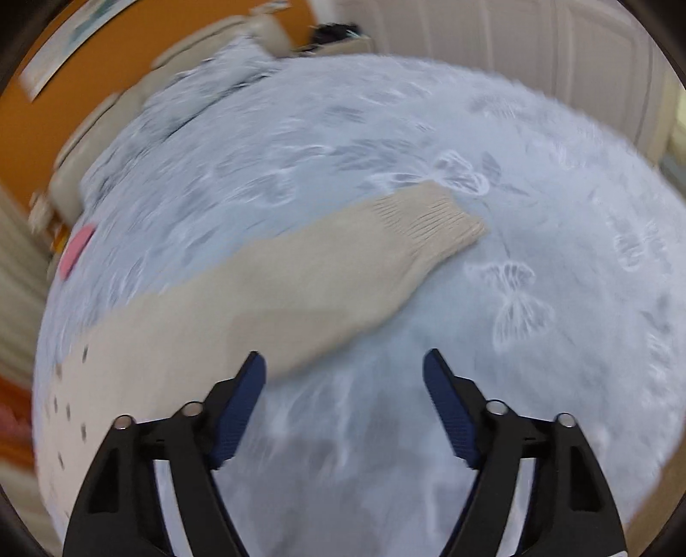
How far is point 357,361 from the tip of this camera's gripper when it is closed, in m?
0.07

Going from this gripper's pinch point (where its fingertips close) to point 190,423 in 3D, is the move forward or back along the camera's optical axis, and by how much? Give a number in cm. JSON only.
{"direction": "back", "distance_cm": 6.3}

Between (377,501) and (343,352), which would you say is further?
(343,352)

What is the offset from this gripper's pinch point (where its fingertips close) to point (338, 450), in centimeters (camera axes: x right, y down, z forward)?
(-0.5, 7.6, 3.3)

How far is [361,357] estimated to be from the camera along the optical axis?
0.19 meters

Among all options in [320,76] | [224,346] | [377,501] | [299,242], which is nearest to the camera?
[377,501]

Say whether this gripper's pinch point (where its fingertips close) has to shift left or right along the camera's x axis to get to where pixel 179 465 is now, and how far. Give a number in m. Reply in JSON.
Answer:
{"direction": "left", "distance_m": 0.044}

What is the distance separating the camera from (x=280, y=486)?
0.509 ft

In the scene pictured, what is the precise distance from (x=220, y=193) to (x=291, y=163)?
128mm

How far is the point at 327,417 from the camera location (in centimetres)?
17.7

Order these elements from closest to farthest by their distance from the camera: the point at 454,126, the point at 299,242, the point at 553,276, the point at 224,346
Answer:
the point at 553,276 < the point at 224,346 < the point at 299,242 < the point at 454,126

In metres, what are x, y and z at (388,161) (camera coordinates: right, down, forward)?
(0.055, -0.159, 0.304)

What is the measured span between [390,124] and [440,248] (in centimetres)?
26.5

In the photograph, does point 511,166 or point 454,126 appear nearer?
point 511,166

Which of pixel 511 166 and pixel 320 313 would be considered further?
pixel 511 166

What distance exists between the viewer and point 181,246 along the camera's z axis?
0.34 m

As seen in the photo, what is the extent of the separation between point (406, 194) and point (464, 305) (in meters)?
0.13

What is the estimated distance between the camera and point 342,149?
0.35 metres

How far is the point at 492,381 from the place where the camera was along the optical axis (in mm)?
157

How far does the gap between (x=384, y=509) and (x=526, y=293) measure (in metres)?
0.19

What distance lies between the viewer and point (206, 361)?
22.7 cm

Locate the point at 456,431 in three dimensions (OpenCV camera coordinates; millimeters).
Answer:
(38, 49, 76)

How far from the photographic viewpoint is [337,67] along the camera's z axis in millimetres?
688

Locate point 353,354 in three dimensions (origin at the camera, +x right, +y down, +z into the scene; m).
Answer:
(0.006, 0.049, 0.197)

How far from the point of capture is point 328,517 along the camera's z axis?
136 millimetres

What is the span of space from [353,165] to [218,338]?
26.0 cm

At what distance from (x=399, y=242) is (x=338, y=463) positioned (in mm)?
182
